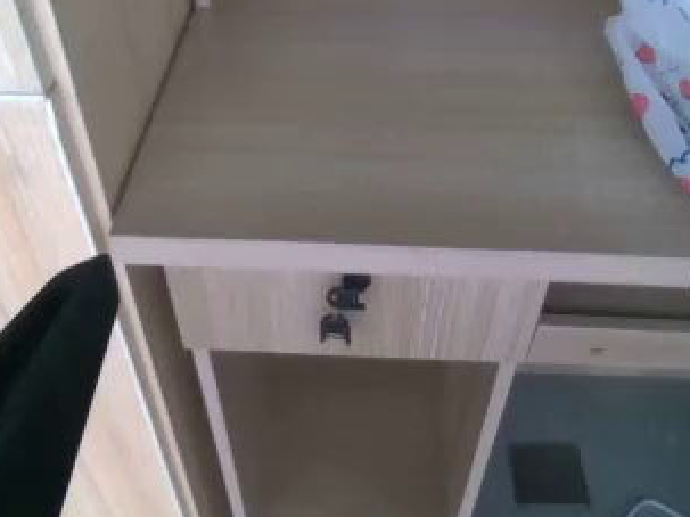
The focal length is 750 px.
the spot at (37, 37) camera distance - 17.1 inches
the spot at (21, 422)/the spot at (417, 144) closer to camera - the spot at (21, 422)
the spot at (593, 468) or the spot at (467, 329) farther away - the spot at (593, 468)
range to the spot at (527, 310) - 23.4 inches
depth to the spot at (135, 445) - 28.5 inches
